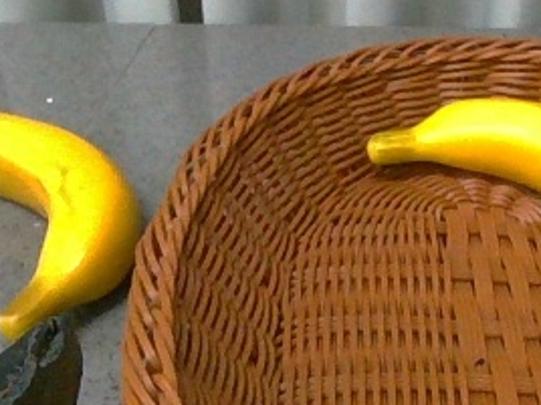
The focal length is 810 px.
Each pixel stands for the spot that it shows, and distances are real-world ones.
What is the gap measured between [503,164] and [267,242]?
119 mm

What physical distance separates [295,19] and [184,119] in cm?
19.8

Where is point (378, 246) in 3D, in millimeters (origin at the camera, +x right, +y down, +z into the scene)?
(48, 19, 357)

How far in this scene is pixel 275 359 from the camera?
0.986 feet

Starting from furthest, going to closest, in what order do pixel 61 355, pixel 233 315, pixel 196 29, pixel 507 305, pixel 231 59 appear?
1. pixel 196 29
2. pixel 231 59
3. pixel 507 305
4. pixel 233 315
5. pixel 61 355

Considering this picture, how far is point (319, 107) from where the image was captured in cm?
38.6

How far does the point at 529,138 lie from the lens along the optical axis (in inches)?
14.40

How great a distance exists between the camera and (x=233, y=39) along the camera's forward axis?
605 millimetres

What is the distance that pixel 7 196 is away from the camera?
16.25 inches

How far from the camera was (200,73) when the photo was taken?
55.5cm

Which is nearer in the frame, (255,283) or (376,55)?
(255,283)

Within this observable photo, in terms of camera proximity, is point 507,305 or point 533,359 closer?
point 533,359

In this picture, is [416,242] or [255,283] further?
[416,242]

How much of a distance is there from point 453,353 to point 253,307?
0.078 meters

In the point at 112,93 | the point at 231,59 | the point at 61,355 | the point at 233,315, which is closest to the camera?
the point at 61,355

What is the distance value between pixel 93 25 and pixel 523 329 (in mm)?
444

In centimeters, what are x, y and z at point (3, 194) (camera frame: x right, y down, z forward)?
(-13.5, -0.5, 41.4)

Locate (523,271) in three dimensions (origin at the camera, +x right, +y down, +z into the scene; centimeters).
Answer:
(10.9, 2.9, 34.1)

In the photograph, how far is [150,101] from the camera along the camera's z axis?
517 mm

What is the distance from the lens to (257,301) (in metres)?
0.316

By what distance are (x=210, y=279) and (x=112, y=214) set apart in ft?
0.261

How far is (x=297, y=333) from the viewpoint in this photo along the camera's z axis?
12.33 inches

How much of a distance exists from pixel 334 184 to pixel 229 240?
87 millimetres
